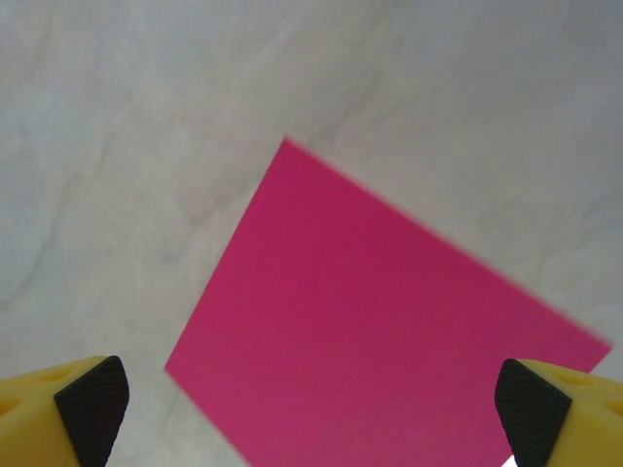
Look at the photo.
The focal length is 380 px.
So which is further, the surface at 147,381 or the surface at 486,286?
=> The surface at 147,381
Tell me how far into the scene the surface at 332,190 sits, measured from the camera. Use metres.
=> About 0.216 m
depth of the surface at 474,388
Use metres.
=> About 0.183 m
